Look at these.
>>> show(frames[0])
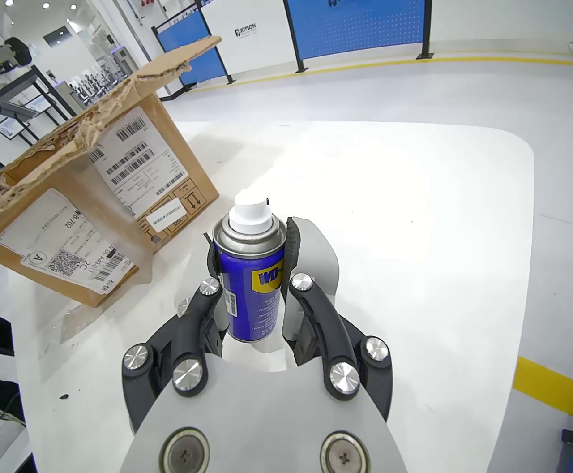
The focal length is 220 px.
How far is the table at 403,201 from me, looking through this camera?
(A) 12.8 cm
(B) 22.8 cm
(B) 22.8 cm
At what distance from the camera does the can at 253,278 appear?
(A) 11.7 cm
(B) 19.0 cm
(A) 11.7 cm
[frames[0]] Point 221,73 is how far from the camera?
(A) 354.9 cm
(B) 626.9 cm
(A) 354.9 cm
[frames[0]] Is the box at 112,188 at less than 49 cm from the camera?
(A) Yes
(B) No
(A) Yes
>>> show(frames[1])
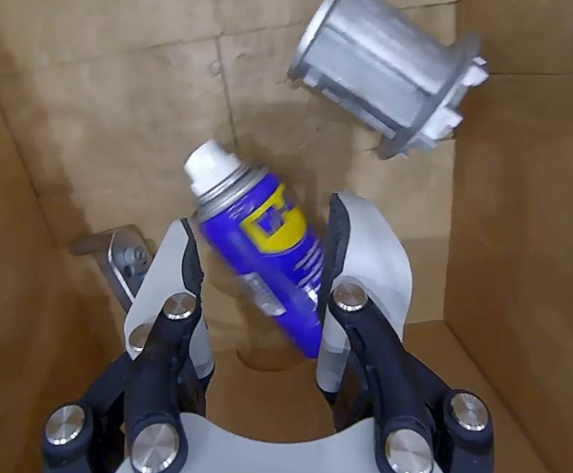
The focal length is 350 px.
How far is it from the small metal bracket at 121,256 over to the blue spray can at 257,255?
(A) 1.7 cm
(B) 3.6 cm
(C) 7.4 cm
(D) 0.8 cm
(C) 7.4 cm
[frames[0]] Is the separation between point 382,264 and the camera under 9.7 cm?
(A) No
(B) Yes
(A) No
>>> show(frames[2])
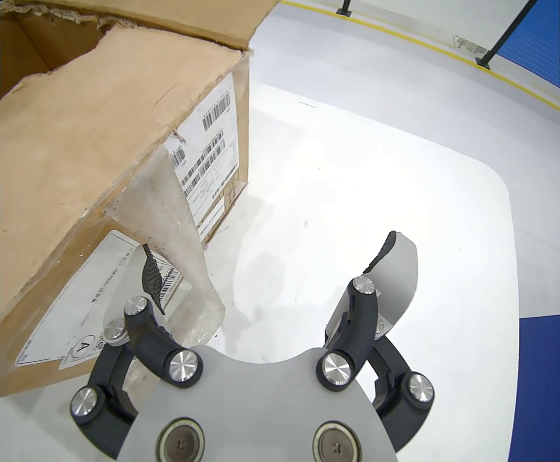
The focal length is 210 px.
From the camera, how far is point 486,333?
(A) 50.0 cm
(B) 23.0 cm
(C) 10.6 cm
(B) 23.0 cm
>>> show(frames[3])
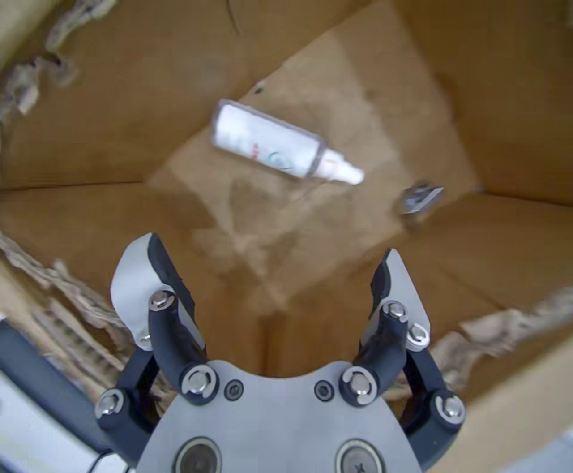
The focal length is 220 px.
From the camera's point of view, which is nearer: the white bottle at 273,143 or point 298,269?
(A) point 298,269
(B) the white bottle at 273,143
(B) the white bottle at 273,143
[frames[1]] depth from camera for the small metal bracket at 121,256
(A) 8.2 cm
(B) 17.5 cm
(B) 17.5 cm
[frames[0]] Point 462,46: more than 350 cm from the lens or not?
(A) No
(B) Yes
(A) No
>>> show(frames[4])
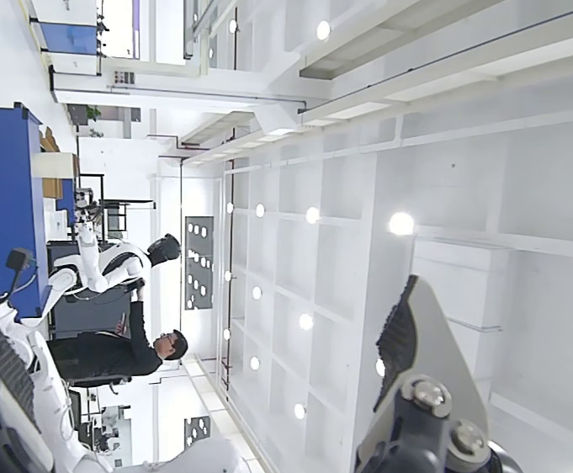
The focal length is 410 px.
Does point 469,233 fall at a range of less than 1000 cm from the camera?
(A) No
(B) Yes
(B) Yes
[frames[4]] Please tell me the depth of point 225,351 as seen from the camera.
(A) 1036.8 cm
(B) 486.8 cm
(A) 1036.8 cm
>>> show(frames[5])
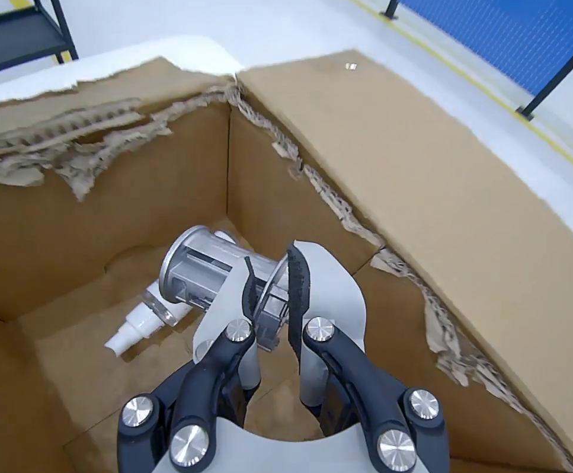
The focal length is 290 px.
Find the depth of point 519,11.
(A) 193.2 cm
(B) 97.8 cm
(A) 193.2 cm
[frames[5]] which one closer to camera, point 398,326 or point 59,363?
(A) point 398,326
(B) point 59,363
(A) point 398,326
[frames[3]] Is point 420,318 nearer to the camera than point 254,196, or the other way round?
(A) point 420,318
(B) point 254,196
(A) point 420,318
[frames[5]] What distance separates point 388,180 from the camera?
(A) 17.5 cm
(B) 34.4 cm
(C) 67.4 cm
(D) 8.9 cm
(A) 17.5 cm
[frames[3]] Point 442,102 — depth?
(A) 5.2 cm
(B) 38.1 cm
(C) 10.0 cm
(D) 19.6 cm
(D) 19.6 cm
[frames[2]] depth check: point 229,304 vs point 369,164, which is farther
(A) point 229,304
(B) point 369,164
(B) point 369,164
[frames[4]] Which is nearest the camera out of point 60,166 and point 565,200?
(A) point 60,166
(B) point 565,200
(A) point 60,166
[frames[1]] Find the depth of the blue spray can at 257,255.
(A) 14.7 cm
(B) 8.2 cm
(A) 14.7 cm
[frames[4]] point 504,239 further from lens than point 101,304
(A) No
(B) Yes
(B) Yes
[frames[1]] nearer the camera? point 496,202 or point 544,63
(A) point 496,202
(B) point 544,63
(B) point 544,63
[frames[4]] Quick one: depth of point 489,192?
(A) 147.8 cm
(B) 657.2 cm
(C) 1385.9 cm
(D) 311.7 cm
(B) 657.2 cm
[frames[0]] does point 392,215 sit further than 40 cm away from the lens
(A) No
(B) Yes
(A) No
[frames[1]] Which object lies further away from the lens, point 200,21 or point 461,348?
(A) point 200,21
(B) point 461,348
(B) point 461,348
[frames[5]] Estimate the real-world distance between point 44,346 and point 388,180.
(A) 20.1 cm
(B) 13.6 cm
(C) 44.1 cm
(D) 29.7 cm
(D) 29.7 cm
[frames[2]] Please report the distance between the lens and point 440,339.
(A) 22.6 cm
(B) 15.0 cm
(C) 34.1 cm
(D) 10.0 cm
(A) 22.6 cm
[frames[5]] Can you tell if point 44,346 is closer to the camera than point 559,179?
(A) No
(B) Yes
(B) Yes
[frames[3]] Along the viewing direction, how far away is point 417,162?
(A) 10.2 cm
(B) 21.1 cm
(B) 21.1 cm
